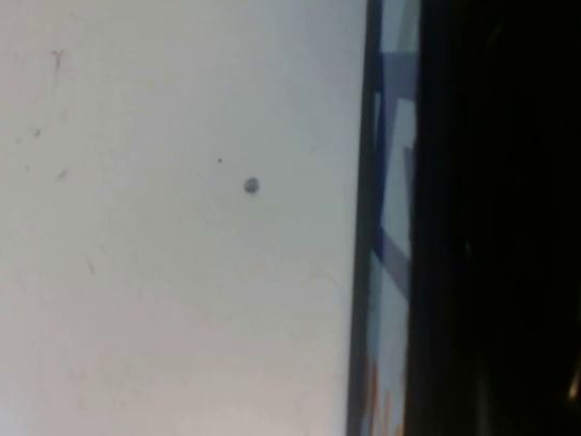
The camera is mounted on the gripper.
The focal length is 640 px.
distance camera to the spot at pixel x=348, y=62 (centimetres): 13.4
the spot at pixel x=348, y=62 distance from the spot at pixel x=74, y=372 (centimetres): 9.2
the spot at pixel x=342, y=330 camera depth (centimetres): 14.6
the spot at pixel x=246, y=324 depth (from camera) (centimetres): 14.5
depth reading for the spot at pixel x=189, y=311 (centimetres): 14.4
the spot at pixel x=344, y=248 observed depth (centimetres): 14.2
the spot at pixel x=342, y=330 ↔ the spot at pixel x=189, y=311 distance (centimetres): 3.5
